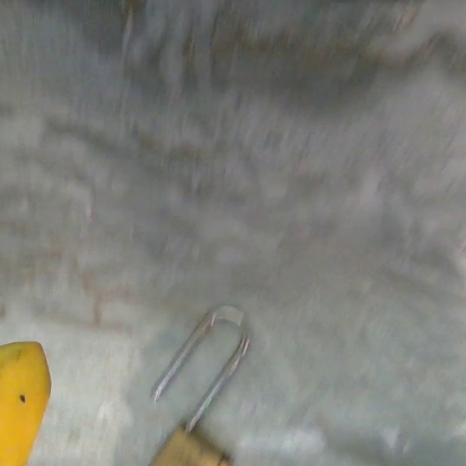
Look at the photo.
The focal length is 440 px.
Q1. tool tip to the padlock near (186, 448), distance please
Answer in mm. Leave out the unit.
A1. 138

